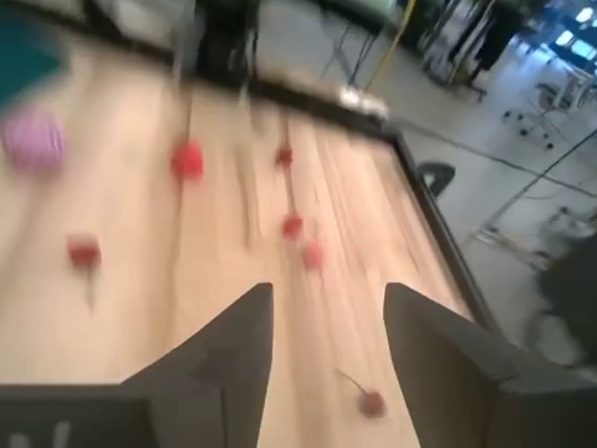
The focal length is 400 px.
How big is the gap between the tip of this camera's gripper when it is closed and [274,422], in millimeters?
261

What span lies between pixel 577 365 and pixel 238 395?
240.5 cm

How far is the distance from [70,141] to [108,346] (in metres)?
0.248

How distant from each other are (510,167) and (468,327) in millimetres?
4094

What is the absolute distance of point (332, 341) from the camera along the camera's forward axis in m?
0.407

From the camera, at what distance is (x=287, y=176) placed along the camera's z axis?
22.40 inches

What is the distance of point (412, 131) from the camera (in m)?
3.235

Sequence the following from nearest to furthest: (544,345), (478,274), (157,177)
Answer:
(157,177) → (544,345) → (478,274)

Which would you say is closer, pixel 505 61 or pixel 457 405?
pixel 457 405

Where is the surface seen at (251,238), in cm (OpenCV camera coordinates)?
(-5.3, 1.6, 45.6)

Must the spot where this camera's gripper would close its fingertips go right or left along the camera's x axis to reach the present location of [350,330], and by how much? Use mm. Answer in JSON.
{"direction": "right", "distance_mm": 45}

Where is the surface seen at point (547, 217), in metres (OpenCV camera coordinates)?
(1.999, -0.054, 3.209)

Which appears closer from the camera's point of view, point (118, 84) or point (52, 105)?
point (52, 105)

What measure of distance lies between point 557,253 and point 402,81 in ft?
7.332

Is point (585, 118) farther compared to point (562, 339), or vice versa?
point (585, 118)

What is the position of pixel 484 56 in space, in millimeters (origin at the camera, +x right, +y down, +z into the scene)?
(2184, -1962, 4706)

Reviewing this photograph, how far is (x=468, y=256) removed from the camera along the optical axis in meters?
2.282

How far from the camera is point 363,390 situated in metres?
0.384

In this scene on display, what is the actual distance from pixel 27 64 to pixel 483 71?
5680 millimetres

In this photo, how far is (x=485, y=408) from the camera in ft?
0.198

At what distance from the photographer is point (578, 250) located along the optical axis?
7.132ft

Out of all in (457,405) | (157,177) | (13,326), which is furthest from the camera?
(157,177)

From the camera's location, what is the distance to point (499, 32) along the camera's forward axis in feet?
14.784

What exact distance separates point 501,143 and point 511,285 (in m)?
2.244

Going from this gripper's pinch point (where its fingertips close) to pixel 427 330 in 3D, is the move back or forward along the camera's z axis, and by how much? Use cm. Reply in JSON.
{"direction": "back", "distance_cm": 3.0}

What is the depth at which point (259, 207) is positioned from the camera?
499 millimetres

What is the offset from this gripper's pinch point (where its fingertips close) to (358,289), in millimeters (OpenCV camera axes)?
(61, 58, 365)
